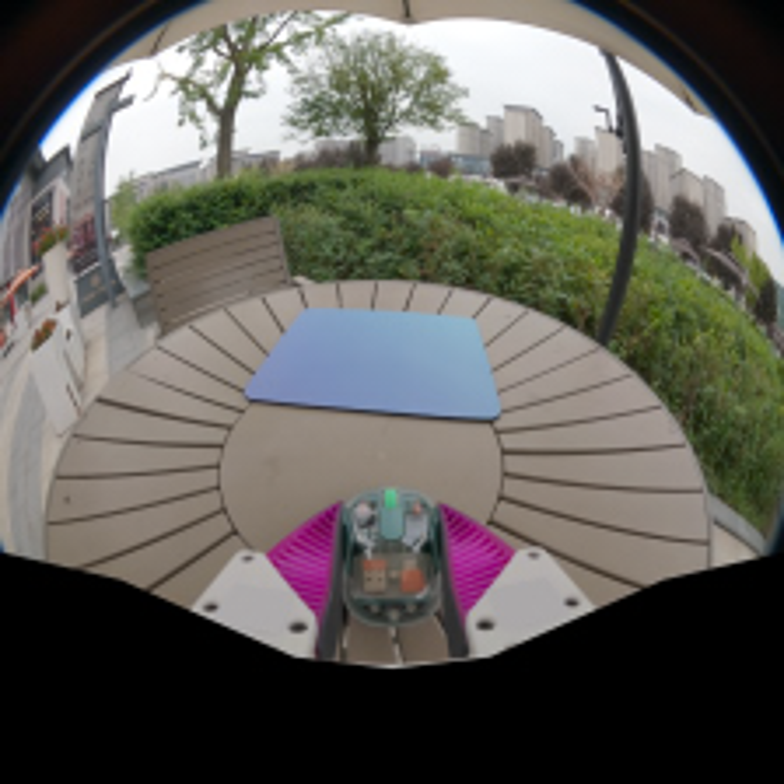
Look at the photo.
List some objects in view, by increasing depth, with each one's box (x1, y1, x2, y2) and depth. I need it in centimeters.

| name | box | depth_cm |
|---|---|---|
| blue rectangular mat | [245, 308, 500, 420] | 34.5 |
| brown slatted chair | [147, 217, 294, 336] | 76.4 |

